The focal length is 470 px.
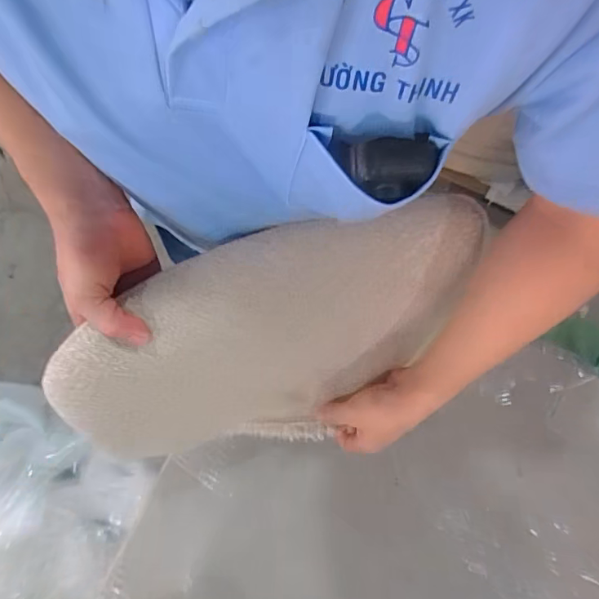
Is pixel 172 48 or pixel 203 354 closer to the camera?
pixel 172 48

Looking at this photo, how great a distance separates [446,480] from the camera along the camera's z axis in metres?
0.605

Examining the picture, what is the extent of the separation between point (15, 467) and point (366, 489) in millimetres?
647

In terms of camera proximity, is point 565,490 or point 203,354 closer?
point 203,354

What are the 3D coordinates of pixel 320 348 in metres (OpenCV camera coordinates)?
(0.021, 0.051, 0.487)

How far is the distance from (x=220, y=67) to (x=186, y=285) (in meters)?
0.206

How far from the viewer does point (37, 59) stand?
248mm

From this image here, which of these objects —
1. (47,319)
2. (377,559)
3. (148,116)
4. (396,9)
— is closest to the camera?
(396,9)

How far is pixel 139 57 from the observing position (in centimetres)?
23.7

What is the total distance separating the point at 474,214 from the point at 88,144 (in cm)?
32.9

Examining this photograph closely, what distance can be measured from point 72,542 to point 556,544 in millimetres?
699

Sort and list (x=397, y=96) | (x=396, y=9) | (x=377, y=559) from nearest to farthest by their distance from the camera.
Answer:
(x=396, y=9)
(x=397, y=96)
(x=377, y=559)

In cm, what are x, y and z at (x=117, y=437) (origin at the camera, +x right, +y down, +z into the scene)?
(-18.1, 13.7, 46.6)

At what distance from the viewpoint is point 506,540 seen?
59.1 cm

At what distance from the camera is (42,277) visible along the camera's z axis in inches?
54.69

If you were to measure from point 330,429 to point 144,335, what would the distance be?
26.4 centimetres

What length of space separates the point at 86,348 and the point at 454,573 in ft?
1.670

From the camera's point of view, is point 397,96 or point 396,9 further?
point 397,96

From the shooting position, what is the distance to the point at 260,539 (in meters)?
0.601

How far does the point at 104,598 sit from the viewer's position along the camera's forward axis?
587 mm

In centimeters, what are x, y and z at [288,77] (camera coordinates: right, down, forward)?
(-0.5, -10.8, 23.2)

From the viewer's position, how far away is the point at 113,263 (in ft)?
1.276

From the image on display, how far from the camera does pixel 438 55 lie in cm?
22.3
